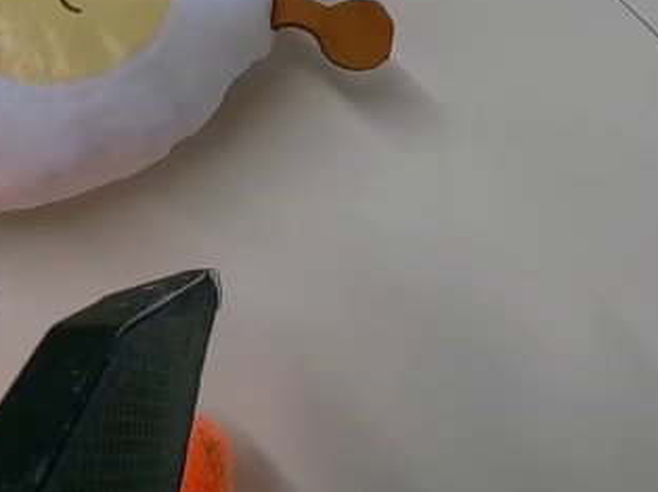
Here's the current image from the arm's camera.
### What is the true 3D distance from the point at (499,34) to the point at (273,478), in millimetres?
Around 137 millimetres, point to point.

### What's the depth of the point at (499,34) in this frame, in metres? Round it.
That's 0.23 metres.

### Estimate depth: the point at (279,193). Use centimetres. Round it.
I'd estimate 21 centimetres.

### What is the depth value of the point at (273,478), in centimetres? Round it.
I'd say 18 centimetres.

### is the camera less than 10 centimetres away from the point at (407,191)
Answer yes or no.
No.

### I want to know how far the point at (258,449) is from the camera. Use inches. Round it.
Estimated at 7 inches.

